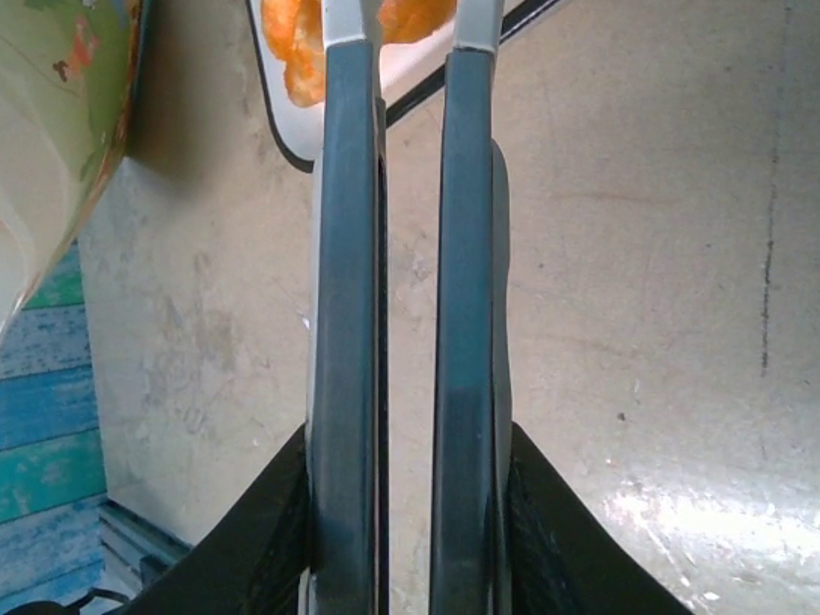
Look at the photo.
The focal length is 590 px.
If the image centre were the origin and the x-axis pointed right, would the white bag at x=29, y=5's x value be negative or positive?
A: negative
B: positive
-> A: negative
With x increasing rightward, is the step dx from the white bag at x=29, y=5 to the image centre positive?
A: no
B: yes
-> B: yes
